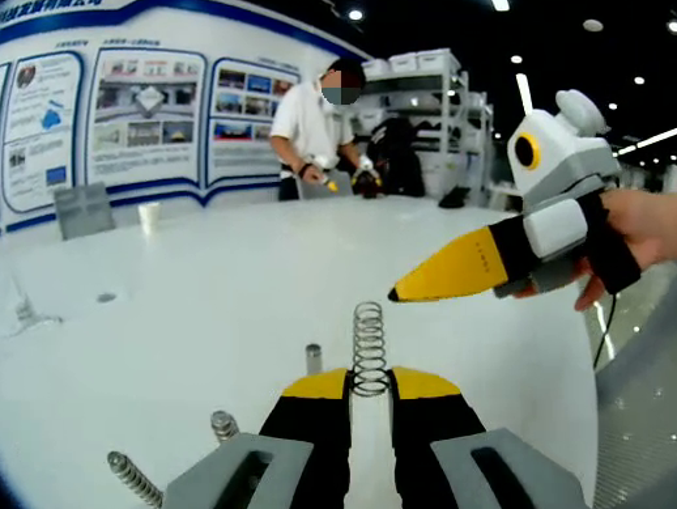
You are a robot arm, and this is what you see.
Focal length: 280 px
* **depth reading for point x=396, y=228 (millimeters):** 839
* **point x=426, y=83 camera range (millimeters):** 2095
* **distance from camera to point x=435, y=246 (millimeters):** 669
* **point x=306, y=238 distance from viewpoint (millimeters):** 705
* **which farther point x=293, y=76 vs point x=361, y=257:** point x=293, y=76
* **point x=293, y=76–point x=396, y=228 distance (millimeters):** 2357
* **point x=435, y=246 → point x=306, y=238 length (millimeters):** 329
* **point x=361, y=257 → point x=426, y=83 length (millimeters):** 2303
